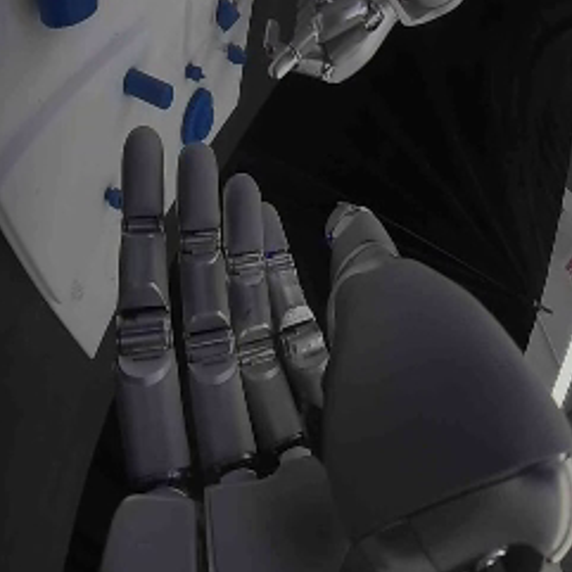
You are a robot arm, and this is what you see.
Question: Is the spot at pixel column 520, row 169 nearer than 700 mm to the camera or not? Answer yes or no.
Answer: No.

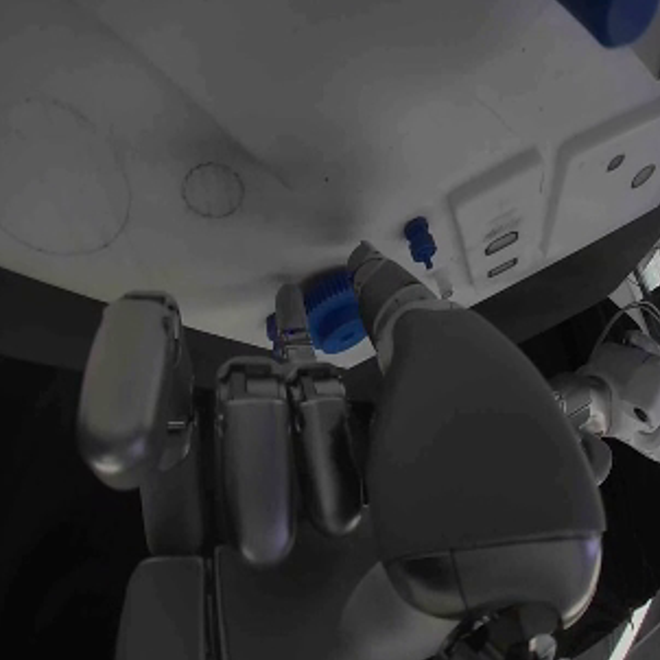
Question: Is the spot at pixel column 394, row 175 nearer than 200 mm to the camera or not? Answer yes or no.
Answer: Yes.

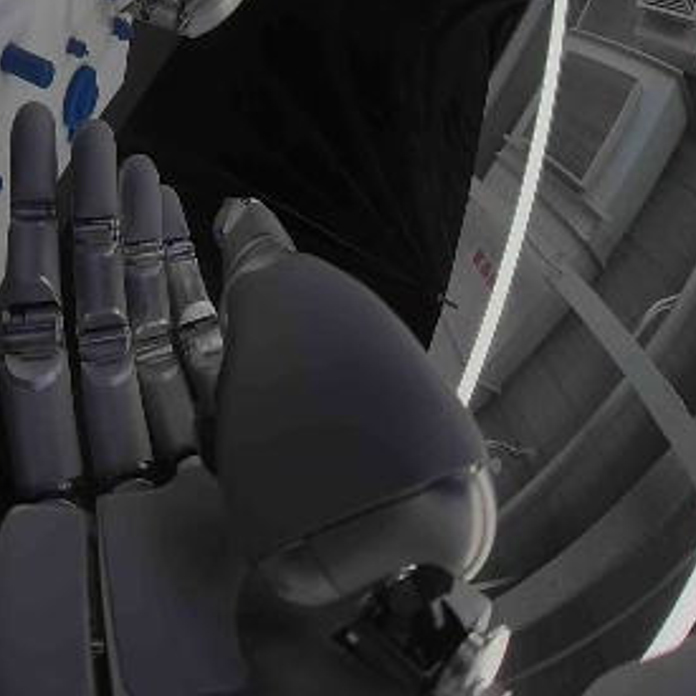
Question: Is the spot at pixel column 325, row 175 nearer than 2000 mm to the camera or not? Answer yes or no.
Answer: Yes.

